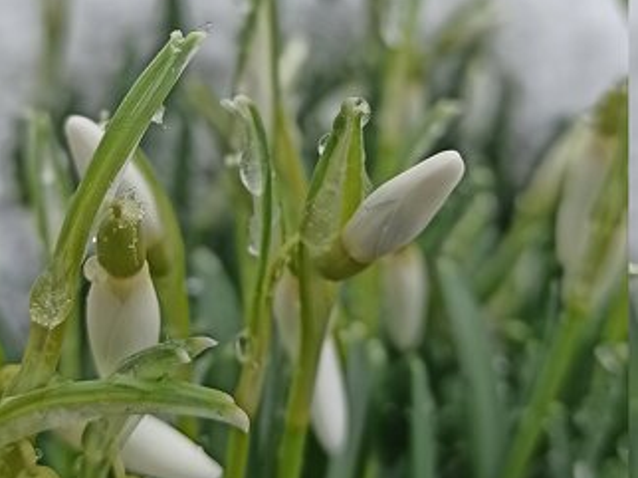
> The narrow green leaf @ (106, 173) — depth? I need it in centimeters. Roughly is fine. Leave out the unit.
27
